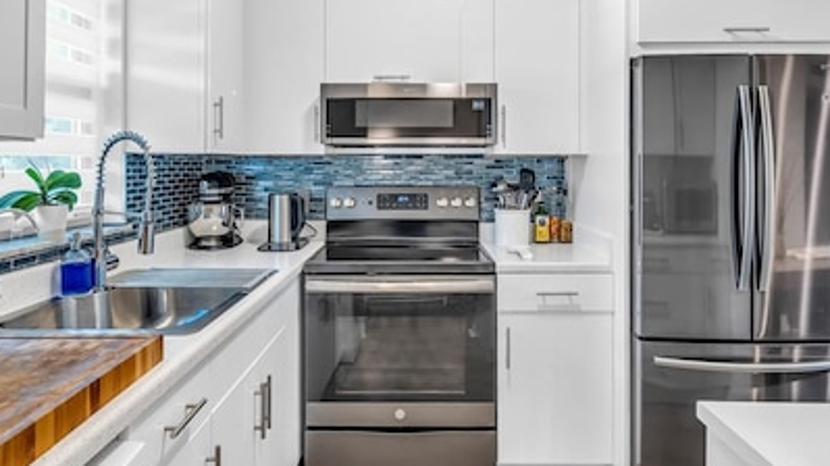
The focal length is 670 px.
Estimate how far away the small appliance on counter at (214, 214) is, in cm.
301.4
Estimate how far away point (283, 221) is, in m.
2.986
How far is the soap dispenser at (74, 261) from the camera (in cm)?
186.2
